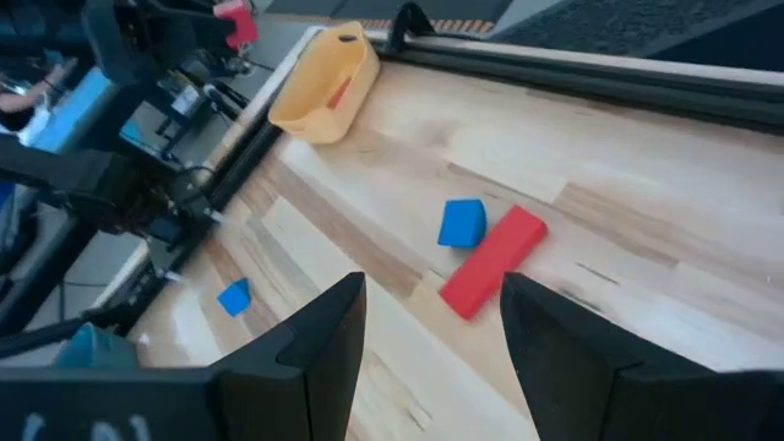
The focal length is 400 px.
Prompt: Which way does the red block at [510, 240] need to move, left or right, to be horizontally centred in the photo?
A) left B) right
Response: A

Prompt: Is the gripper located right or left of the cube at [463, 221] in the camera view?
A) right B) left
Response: B

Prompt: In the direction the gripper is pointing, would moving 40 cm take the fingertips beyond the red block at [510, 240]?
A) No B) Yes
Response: B

